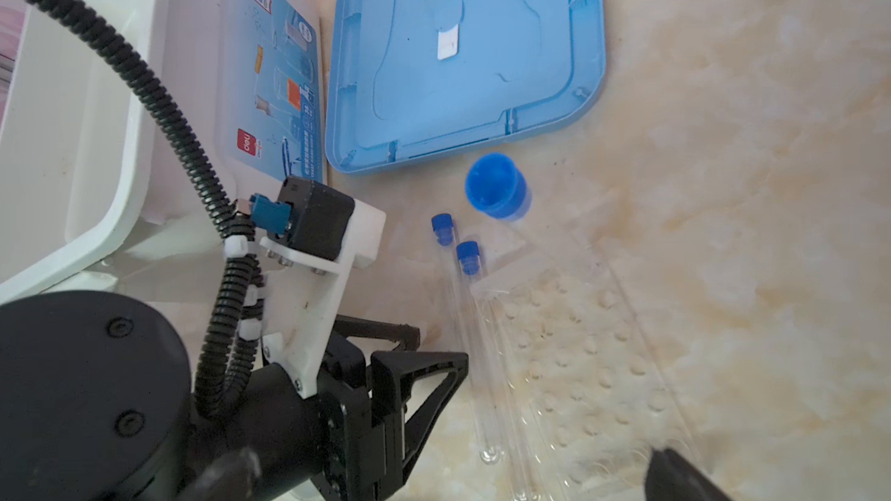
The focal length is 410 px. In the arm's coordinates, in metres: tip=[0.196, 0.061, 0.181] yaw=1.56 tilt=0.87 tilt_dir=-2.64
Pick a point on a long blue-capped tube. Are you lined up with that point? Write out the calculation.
Long blue-capped tube: pixel (488, 425)
Spot straight below the gripper: (590, 403)
Gap right in the image ≈ -0.066 m
Gap up in the image ≈ -0.016 m
Image right, in the arm's axes = (cos(yaw), sin(yaw)) = (cos(1.56), sin(1.56)) = (0.011, 1.000)
Image up, in the arm's axes = (-sin(yaw), cos(yaw)) = (-1.000, 0.011)
Move = gap right × image right + gap up × image up = -0.066 × (0.011, 1.000) + (-0.016) × (-1.000, 0.011) = (0.015, -0.066) m
New position = tip + move = (0.196, 0.061) + (0.015, -0.066) = (0.211, -0.005) m
Distance to move = √(0.015² + (-0.066)²) = 0.068 m
Lined up (within 0.02 m)? 0.068 ≥ 0.02, so no
